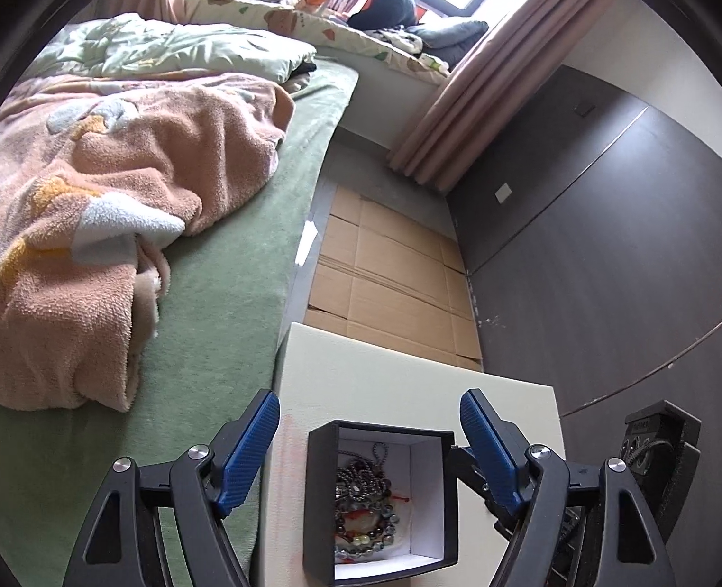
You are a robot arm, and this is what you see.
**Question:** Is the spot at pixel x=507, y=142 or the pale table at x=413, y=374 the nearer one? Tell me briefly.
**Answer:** The closer one is the pale table at x=413, y=374.

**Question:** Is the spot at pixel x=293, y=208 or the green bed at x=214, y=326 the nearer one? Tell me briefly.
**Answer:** The closer one is the green bed at x=214, y=326.

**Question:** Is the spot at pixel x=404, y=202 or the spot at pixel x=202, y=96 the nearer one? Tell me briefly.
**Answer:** The closer one is the spot at pixel x=202, y=96.

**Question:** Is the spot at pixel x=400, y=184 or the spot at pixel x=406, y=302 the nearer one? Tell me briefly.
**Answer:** The closer one is the spot at pixel x=406, y=302.

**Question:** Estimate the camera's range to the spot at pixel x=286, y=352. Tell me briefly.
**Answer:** Roughly 0.242 m from the viewpoint.

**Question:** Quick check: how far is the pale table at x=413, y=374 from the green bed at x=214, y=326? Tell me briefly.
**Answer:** Estimated: 0.199 m.

